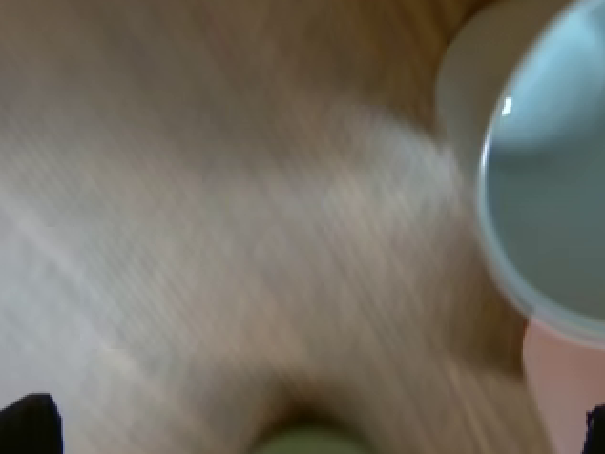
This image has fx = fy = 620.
the surface at x=187, y=119 observed depth ... 19.3 cm
foreground pick, the surface at x=457, y=90 vs the surface at x=424, y=121 ... the surface at x=457, y=90
viewer distance to the surface at x=140, y=424 ... 23.7 cm
estimated 3D distance, the surface at x=176, y=195 to the surface at x=584, y=359 ... 13.4 cm
range to the surface at x=584, y=359 ... 17.6 cm
